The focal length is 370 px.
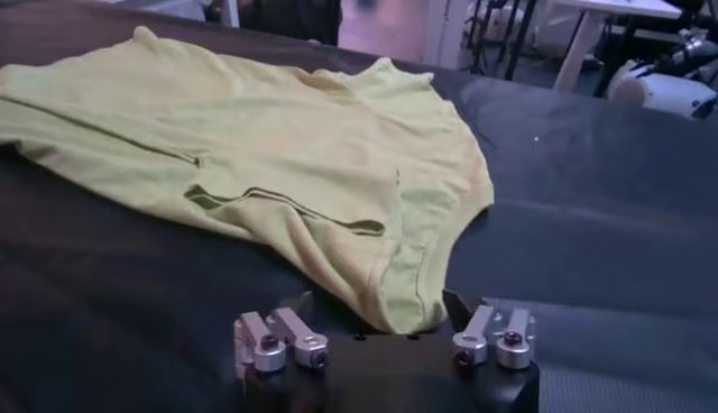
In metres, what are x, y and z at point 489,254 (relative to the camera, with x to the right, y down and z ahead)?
(0.099, 0.032, 0.284)

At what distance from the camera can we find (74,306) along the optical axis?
24.2cm

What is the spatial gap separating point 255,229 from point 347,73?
0.295 metres

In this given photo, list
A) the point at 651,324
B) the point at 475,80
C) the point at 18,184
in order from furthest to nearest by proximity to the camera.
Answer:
1. the point at 475,80
2. the point at 18,184
3. the point at 651,324

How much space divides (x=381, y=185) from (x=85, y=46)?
0.508 m

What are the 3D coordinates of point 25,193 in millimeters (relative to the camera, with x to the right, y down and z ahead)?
(-285, -16, 310)

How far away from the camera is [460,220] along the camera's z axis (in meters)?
0.299

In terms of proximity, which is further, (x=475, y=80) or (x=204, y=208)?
(x=475, y=80)

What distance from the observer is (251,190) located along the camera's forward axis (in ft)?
0.985

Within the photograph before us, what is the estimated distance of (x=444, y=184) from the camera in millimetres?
328

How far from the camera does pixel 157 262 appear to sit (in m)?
0.267

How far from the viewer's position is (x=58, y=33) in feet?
1.820

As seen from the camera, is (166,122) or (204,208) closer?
(204,208)

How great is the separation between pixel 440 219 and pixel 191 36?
0.505 m

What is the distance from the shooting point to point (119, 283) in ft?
0.837

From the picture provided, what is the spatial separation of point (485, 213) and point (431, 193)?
49mm

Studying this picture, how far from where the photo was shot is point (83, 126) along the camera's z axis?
1.165ft

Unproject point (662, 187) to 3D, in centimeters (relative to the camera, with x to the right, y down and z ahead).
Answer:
(28.4, -2.3, 34.4)

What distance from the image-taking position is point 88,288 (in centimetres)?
25.1

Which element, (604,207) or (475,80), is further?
(475,80)

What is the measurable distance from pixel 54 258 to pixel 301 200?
0.184 m

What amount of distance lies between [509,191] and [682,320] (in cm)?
15.1

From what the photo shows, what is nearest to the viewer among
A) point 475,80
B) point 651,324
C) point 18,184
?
point 651,324
